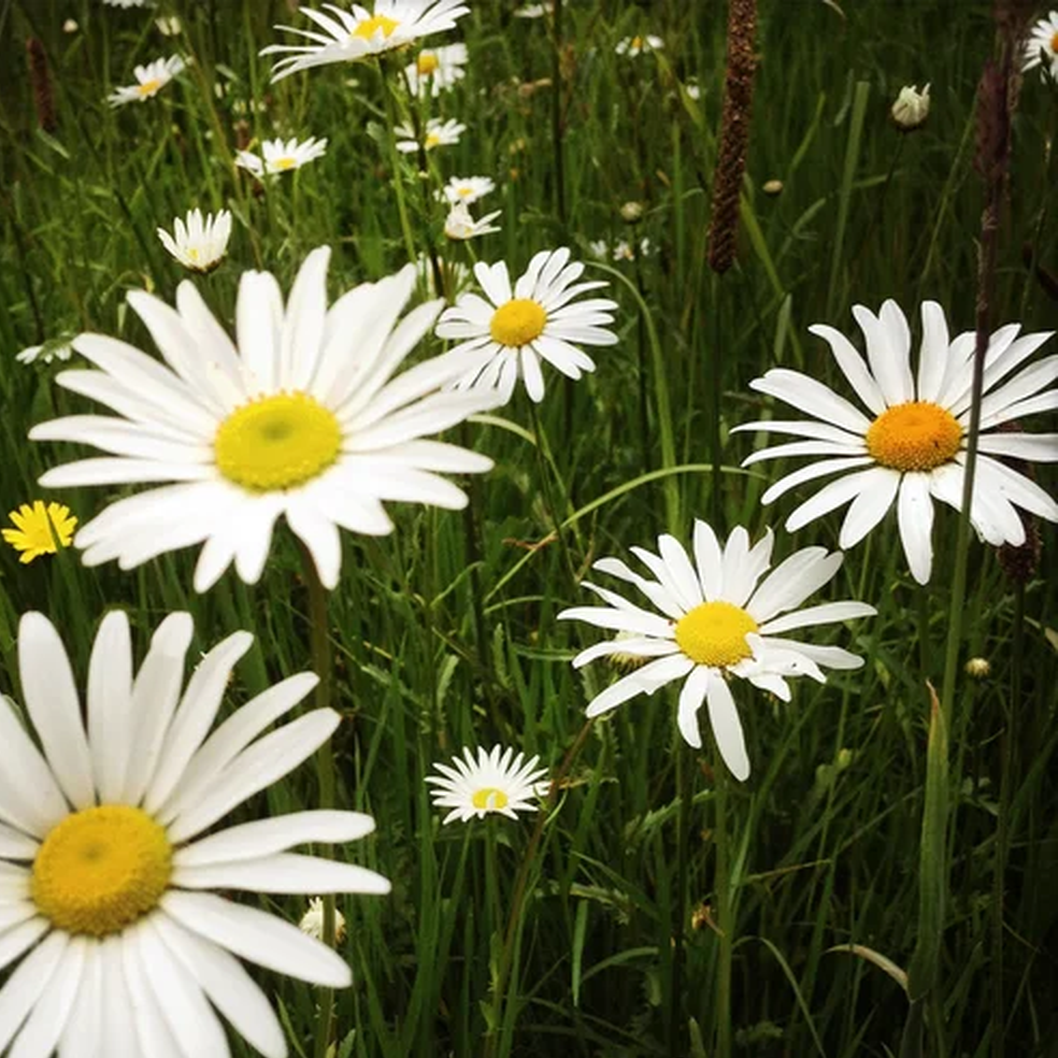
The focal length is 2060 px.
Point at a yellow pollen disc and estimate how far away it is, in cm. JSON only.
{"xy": [102, 869], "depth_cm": 20.6}
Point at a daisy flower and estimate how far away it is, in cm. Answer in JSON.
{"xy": [89, 880], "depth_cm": 20.5}
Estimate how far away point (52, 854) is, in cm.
20.9
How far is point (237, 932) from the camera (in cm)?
19.6
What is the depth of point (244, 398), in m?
0.221
